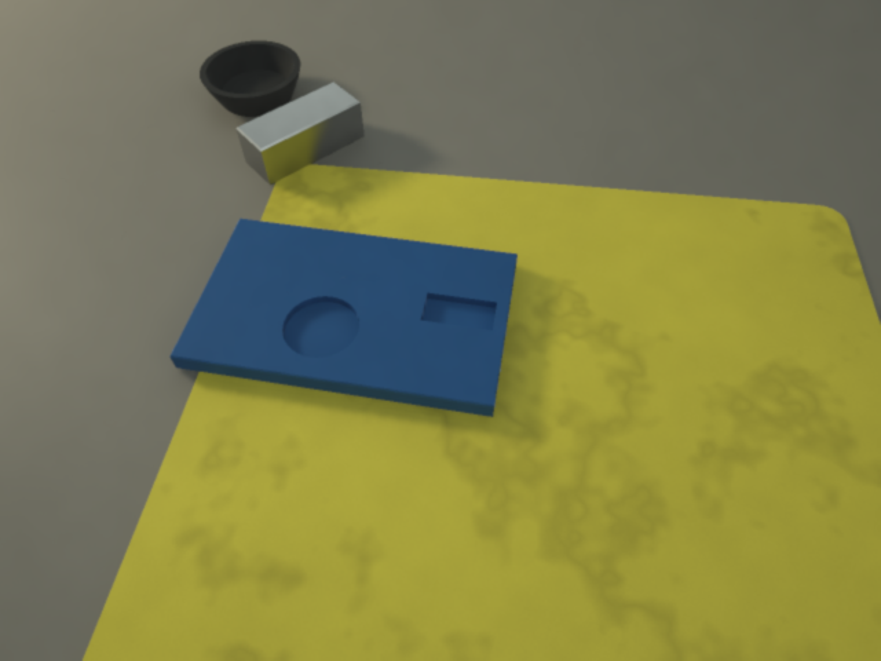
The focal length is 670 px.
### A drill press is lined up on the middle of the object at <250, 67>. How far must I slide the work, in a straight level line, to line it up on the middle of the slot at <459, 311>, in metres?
0.196 metres

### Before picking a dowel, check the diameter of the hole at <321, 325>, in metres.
0.031 metres

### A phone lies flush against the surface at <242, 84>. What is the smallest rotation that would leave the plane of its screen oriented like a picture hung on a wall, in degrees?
90 deg

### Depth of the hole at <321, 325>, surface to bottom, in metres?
0.004 metres

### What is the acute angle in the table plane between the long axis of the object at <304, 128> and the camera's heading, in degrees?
50 deg

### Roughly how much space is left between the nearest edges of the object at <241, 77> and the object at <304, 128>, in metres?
0.020 metres

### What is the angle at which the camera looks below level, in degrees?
53 deg

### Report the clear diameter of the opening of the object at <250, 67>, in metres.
0.047 metres

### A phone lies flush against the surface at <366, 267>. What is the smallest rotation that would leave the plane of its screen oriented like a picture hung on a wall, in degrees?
90 deg

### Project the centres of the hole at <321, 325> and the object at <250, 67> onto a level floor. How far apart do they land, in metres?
0.177 metres

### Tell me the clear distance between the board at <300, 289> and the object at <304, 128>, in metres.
0.032 metres

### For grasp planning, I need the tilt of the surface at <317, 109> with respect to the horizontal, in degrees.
0 deg

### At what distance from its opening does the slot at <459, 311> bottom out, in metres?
0.004 metres

